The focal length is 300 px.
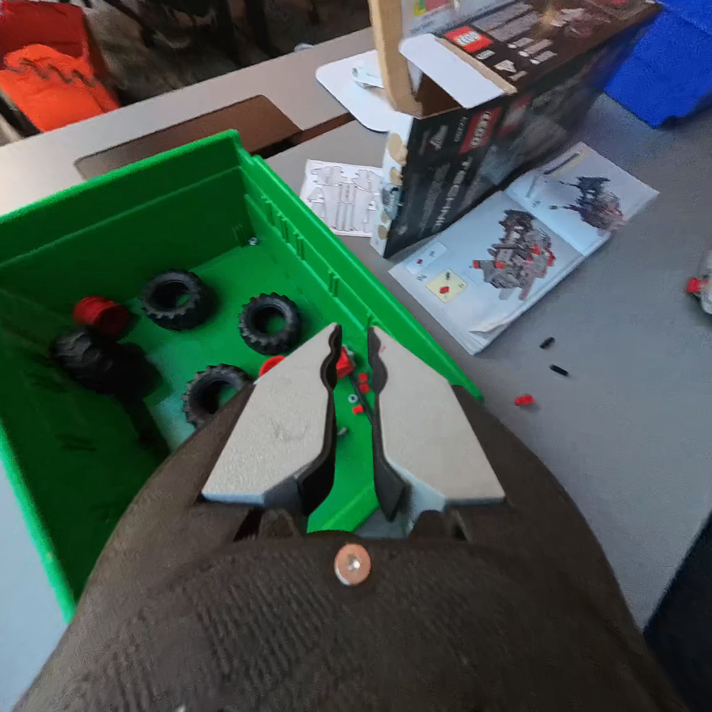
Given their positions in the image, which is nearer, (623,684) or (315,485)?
(623,684)

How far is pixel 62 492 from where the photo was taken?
151 millimetres

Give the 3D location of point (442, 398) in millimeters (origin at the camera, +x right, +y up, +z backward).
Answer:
(26, -13, -90)

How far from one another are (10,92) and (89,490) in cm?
166.7

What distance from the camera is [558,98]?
287 millimetres

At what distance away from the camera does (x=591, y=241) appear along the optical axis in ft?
1.144

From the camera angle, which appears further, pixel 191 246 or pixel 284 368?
pixel 191 246

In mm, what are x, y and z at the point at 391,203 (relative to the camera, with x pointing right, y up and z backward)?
(32, 139, -273)

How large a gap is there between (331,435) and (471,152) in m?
0.289

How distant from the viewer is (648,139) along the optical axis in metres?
0.453

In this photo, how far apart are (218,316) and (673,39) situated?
68.9cm

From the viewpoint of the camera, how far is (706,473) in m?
0.272

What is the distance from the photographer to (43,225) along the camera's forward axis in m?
0.204

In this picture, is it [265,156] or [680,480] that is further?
[265,156]

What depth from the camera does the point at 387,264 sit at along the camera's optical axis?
1.082 ft

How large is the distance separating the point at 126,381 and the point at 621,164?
2.165 ft

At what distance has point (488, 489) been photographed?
0.214 feet

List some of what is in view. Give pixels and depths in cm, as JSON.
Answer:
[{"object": "open instruction booklet", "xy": [512, 246], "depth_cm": 33.3}, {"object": "partly built model", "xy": [703, 285], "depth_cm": 32.4}, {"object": "red hub", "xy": [102, 310], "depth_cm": 24.7}, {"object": "green bin", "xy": [346, 304], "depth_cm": 24.2}]
